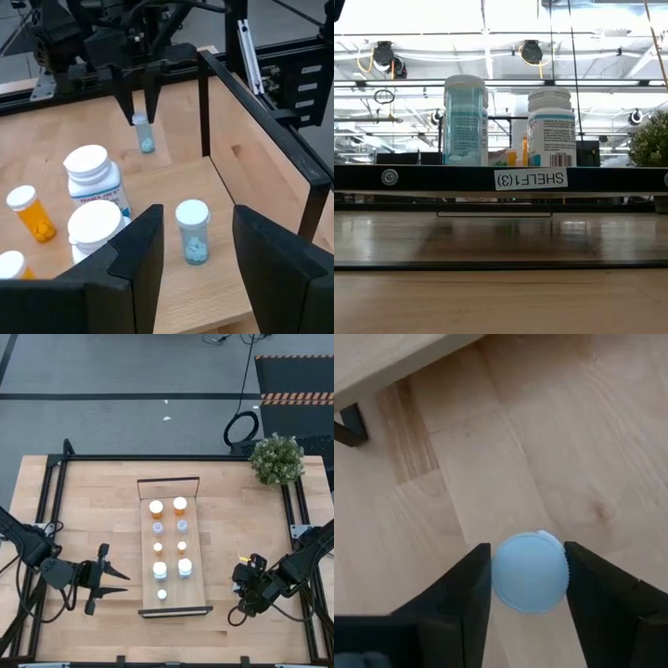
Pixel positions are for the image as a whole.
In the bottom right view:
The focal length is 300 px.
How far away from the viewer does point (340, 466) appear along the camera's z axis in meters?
0.181

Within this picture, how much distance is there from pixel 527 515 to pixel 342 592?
0.116m

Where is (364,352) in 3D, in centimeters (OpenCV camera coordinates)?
(-6.2, -6.7, 13.5)

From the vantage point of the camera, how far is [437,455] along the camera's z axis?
0.173 meters

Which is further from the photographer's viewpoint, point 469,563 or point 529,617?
point 529,617

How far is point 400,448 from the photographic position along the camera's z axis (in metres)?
0.177

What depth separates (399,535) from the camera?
17.1 centimetres

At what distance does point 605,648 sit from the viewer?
72mm

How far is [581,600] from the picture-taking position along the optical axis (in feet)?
0.285

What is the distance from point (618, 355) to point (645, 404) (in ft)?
0.102

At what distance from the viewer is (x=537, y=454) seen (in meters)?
0.165

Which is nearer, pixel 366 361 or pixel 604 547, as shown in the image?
pixel 366 361

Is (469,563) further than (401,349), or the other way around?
(401,349)

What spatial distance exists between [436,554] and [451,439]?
66 millimetres

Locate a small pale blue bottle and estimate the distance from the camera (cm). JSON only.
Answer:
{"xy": [529, 573], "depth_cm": 9.8}

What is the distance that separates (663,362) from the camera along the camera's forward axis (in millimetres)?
161

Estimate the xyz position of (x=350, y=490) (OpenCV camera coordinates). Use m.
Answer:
(-0.090, -0.006, 0.178)
